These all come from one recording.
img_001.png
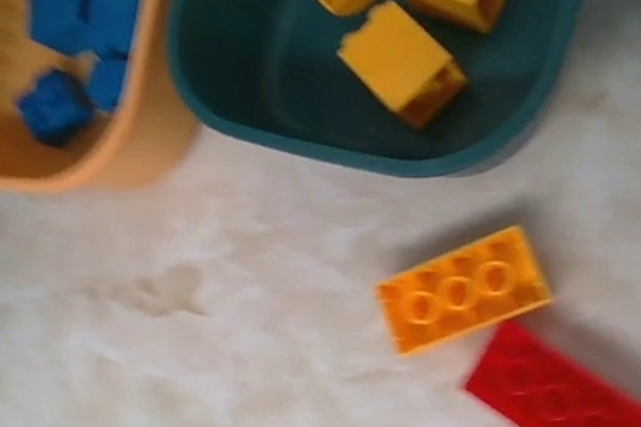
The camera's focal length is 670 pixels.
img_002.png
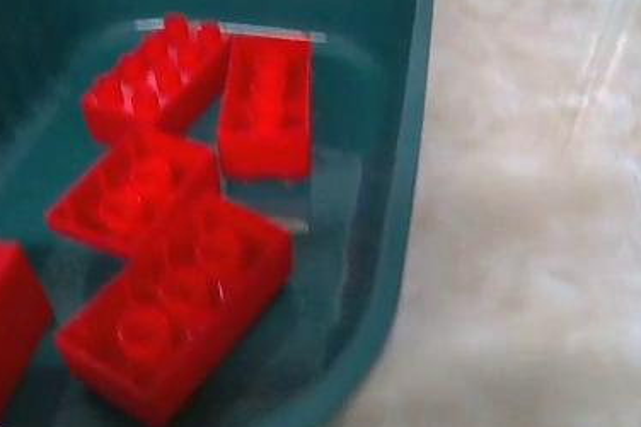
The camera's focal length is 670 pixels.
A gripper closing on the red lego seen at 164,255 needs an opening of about 0.038 meters.
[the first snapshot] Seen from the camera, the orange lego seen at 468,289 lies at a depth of 0.267 meters.
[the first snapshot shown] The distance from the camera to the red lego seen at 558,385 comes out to 0.245 meters.
